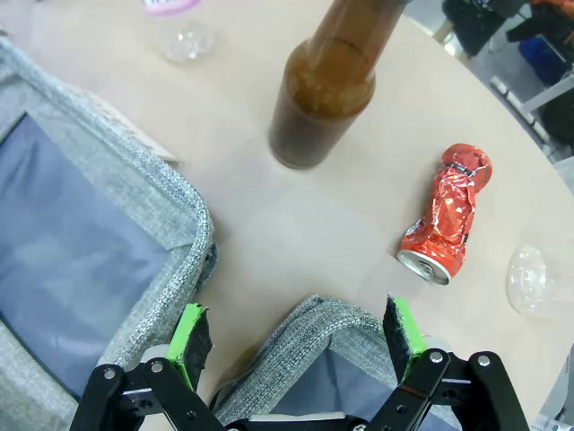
Which has the larger depth value, the upright brown bottle at (327,90) or the spot at (291,298)?
A. the upright brown bottle at (327,90) B. the spot at (291,298)
B.
which is nearer, the spot at (258,89) or the spot at (546,142)
A. the spot at (546,142) B. the spot at (258,89)
B.
Estimate how far from the lens the spot at (329,377) is.
A. 0.348 metres B. 0.175 metres C. 0.247 metres
C.
How much distance lies between the spot at (203,293) and the upright brown bottle at (327,90), point to point?
A. 0.085 metres B. 0.176 metres
B.
Estimate the true distance between the spot at (291,298) and the spot at (329,377).
A. 0.075 metres B. 0.040 metres
A.
